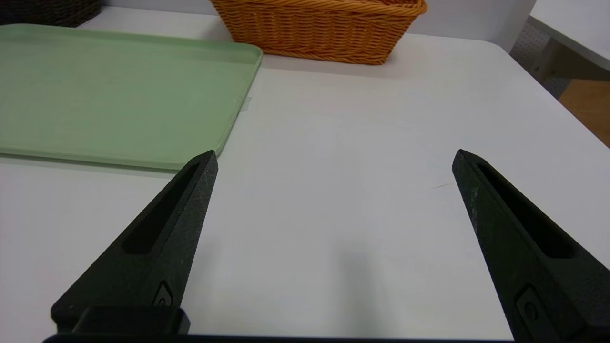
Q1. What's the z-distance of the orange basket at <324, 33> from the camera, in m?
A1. Estimated at 0.411 m.

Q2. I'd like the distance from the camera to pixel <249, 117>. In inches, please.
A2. Close to 13.0 in.

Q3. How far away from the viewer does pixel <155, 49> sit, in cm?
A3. It's about 43.5 cm away.

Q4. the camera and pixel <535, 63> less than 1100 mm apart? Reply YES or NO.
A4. YES.

